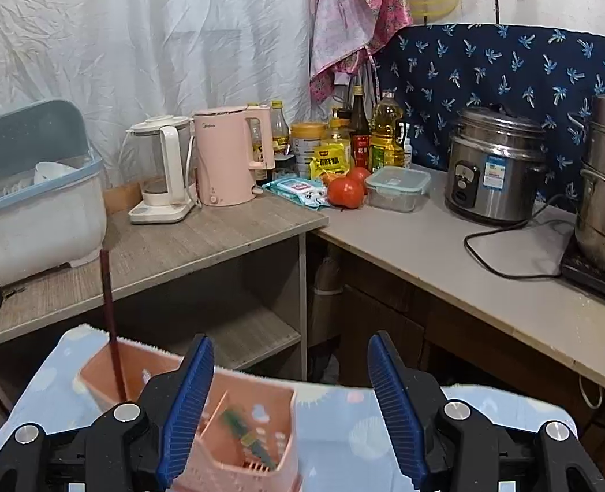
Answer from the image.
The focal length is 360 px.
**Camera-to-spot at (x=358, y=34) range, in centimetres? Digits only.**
107

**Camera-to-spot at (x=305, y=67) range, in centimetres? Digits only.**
107

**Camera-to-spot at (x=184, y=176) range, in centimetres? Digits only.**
76

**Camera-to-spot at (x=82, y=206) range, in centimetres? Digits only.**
55

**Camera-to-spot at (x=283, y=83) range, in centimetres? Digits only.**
105

